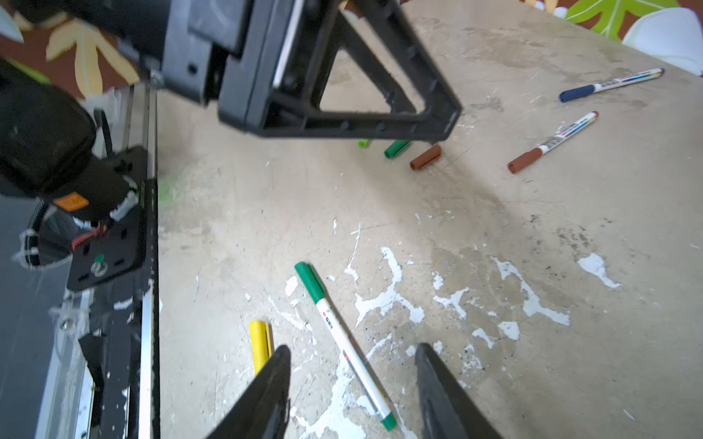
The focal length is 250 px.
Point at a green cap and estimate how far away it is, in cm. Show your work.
Pixel: (306, 273)
Edge pixels: (299, 262), (321, 299)
Size in the image = √((321 − 299)² + (299 − 262)²) = 43 px
Physical size ≈ 3.8 cm
Depth = focal length × physical size / size in the image = 250 × 3.8 / 43 = 22.1 cm
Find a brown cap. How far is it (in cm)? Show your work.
Pixel: (531, 156)
Edge pixels: (509, 170), (540, 150)
Size in the image = √((540 − 509)² + (170 − 150)²) = 37 px
Physical size ≈ 4.2 cm
Depth = focal length × physical size / size in the image = 250 × 4.2 / 37 = 28.4 cm
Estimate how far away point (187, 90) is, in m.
0.078
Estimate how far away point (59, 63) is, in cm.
40.6
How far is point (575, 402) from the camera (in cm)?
17.2
